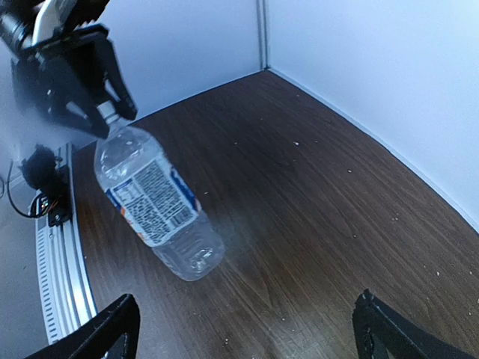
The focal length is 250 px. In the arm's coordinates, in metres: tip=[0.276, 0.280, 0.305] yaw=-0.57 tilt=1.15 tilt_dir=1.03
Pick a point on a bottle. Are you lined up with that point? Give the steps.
Bottle: pixel (137, 176)
Spot straight below the gripper: (262, 351)
Offset right in the picture ≈ -0.092 m
Offset up in the picture ≈ 0.114 m
Picture right, in the arm's axes = (cos(yaw), sin(yaw)) = (cos(-0.57), sin(-0.57)) = (0.842, -0.540)
Picture up, in the arm's axes = (-sin(yaw), cos(yaw)) = (0.540, 0.842)
Move = offset right × picture right + offset up × picture up = -0.092 × (0.842, -0.540) + 0.114 × (0.540, 0.842) = (-0.016, 0.146) m
New position = tip + move = (0.276, 0.280) + (-0.016, 0.146) = (0.260, 0.426) m
Length of the move = √((-0.016)² + 0.146²) = 0.147 m
Lined up (within 0.02 m)? 0.147 ≥ 0.02, so no
